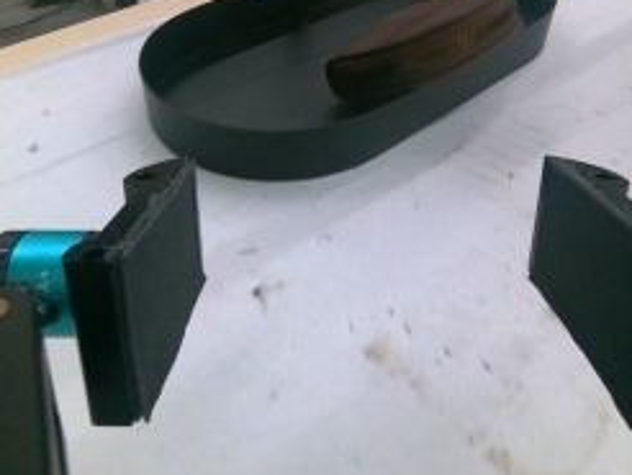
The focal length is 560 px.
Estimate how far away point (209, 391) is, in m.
0.19
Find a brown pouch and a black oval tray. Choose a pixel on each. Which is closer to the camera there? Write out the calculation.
Brown pouch: at (445, 29), depth ~ 28.6 cm
Black oval tray: at (255, 132), depth ~ 25.0 cm
Comparison: 25.0 < 28.6
Answer: black oval tray
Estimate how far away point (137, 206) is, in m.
0.09
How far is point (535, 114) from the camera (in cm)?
31.5
